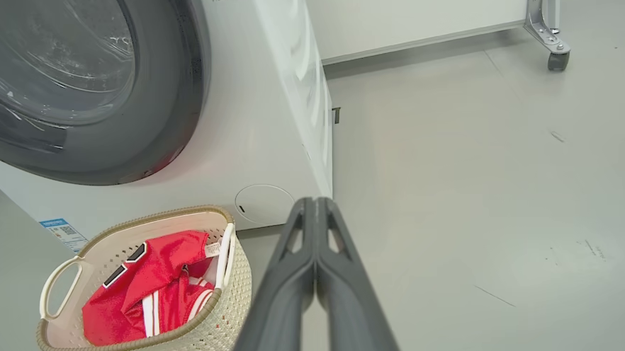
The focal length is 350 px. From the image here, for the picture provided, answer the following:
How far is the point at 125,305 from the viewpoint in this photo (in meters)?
0.512

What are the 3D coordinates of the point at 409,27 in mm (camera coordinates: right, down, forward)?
(254, -393, 959)

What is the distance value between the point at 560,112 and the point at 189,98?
0.723m

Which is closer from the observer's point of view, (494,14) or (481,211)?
(481,211)

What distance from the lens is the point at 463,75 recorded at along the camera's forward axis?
927mm

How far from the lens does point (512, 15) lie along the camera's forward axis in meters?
0.924

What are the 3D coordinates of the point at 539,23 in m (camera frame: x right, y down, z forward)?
(0.574, -0.385, 0.913)

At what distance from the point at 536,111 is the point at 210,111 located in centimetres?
66.6

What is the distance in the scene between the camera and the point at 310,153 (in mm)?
542

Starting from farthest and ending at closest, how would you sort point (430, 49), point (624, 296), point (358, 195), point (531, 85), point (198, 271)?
1. point (430, 49)
2. point (531, 85)
3. point (358, 195)
4. point (198, 271)
5. point (624, 296)

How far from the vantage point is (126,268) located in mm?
534

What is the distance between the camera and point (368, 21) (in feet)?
3.132

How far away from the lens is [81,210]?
2.033ft

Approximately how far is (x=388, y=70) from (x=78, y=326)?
3.161 ft

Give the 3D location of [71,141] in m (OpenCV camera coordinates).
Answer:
(-0.353, -0.050, 0.493)

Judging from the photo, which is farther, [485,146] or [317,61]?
[317,61]

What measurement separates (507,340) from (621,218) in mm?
271

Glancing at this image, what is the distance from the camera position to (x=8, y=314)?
0.665 m

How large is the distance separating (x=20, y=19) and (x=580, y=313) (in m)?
0.821

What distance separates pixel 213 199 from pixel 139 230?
0.437ft

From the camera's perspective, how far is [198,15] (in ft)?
1.265

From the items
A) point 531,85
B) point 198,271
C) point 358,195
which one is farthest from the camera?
point 531,85

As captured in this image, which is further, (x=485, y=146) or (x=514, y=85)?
(x=514, y=85)
